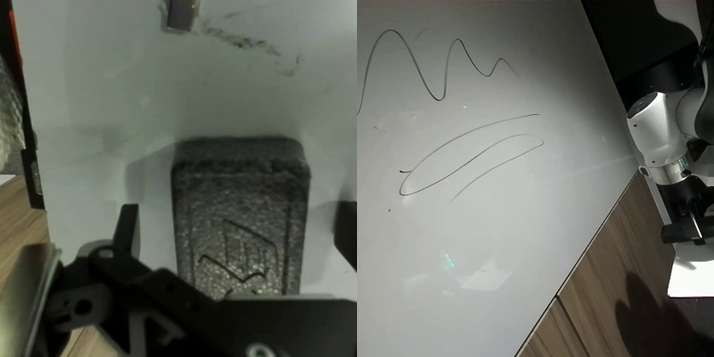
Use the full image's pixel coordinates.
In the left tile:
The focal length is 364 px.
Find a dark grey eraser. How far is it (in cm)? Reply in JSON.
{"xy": [244, 208], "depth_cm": 13.5}
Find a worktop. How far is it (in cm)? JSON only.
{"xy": [95, 94], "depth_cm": 15.9}
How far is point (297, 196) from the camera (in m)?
0.130
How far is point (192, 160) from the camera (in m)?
0.136
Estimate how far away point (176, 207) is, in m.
0.141
